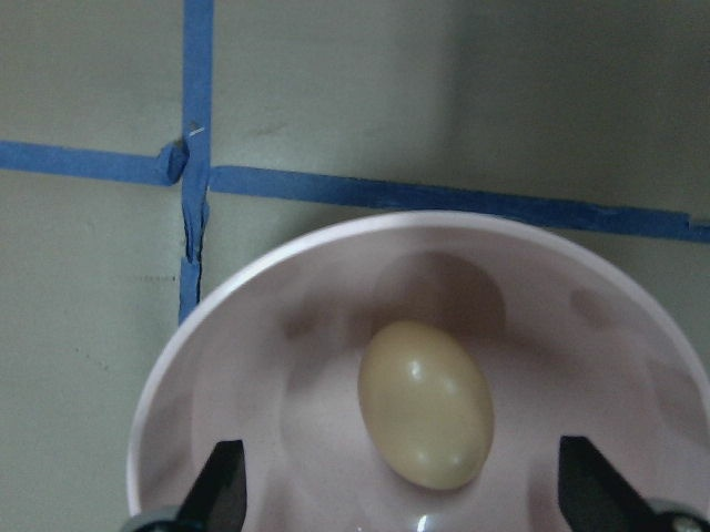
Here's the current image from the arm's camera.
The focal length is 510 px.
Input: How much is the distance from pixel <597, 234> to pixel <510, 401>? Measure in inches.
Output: 2.6
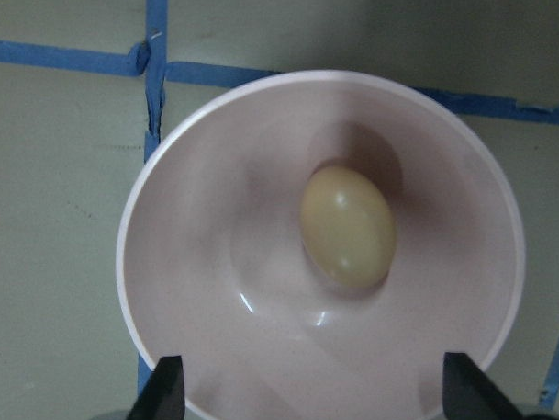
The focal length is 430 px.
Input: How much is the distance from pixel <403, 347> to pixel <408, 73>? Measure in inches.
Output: 4.6
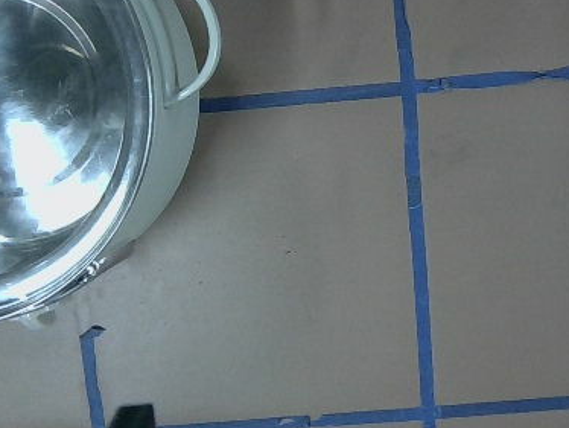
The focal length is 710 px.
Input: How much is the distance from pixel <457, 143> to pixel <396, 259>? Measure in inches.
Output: 3.6
